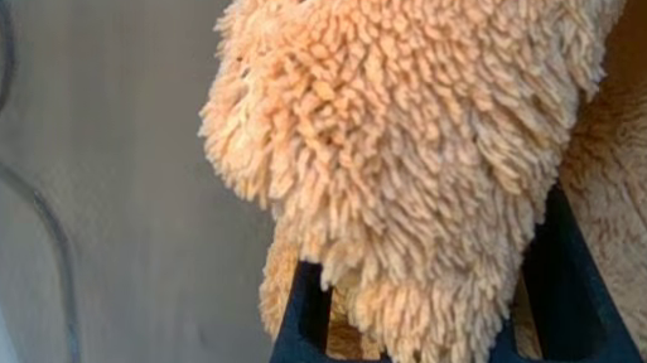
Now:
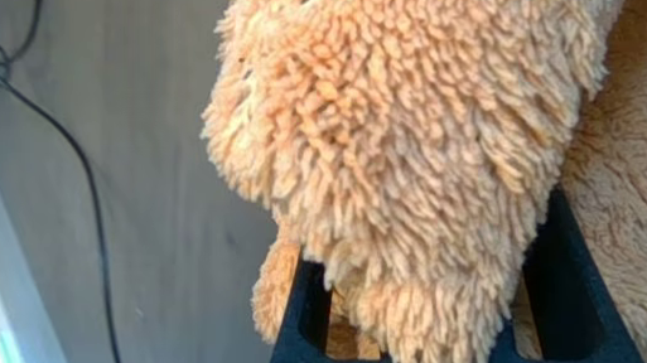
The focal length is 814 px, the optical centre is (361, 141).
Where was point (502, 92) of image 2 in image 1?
moved
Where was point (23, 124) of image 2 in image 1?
[0, 187]
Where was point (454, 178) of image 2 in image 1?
moved
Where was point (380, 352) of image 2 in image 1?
on the gripper
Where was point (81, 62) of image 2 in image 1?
[52, 128]
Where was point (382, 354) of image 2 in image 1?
on the gripper
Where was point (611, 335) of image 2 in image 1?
on the gripper
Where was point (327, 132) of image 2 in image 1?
moved
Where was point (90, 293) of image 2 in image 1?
out of view
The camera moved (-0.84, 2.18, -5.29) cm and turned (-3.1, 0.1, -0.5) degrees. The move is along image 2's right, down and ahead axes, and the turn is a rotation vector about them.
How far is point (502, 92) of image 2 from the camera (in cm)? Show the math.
In image 1: it moved, so can't triangulate
Estimated depth ~ 8.4 cm
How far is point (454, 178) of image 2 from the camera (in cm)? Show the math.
In image 1: it moved, so can't triangulate
Estimated depth ~ 8.3 cm
